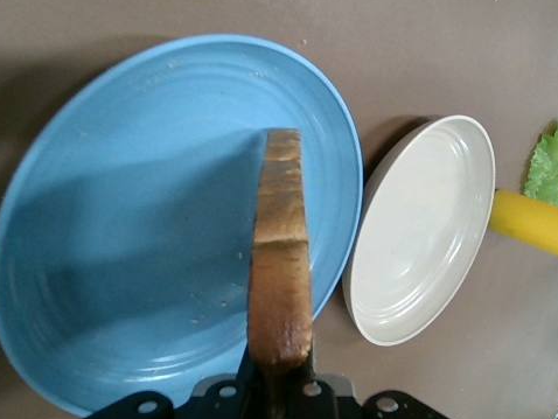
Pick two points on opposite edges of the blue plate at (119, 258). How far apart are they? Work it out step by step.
Physical span: about 18.9 cm
Edge pixels: (1, 340), (342, 100)
Apparent span = sqrt((342 - 1)^2 + (340 - 100)^2) = 417 px
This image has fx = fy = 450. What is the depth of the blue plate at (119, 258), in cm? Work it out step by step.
Depth = focal length * physical span / apparent span = 450 * 18.9 / 417 = 20.4 cm
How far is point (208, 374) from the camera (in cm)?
25.3
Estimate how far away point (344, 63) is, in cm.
28.6
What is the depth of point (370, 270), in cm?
36.6
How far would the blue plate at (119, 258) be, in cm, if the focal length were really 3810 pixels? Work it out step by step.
Depth = focal length * physical span / apparent span = 3810 * 18.9 / 417 = 172.7 cm
